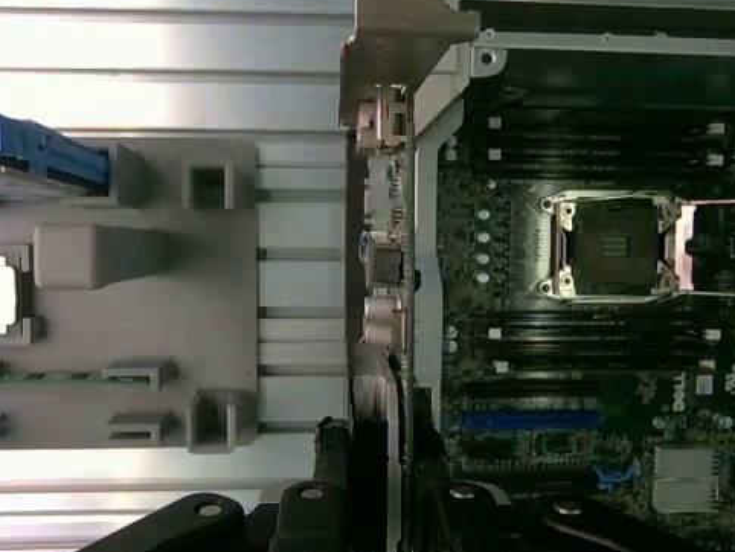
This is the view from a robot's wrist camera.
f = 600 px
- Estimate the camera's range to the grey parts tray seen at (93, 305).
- 39.5 centimetres
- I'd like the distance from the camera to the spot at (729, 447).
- 42.3 centimetres
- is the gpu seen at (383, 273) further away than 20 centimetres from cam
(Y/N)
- N
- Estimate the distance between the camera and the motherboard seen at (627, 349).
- 40.9 centimetres
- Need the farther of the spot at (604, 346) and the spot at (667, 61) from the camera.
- The spot at (604, 346)
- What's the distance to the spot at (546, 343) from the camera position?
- 40.5 centimetres
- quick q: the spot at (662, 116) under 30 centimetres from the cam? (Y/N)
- N
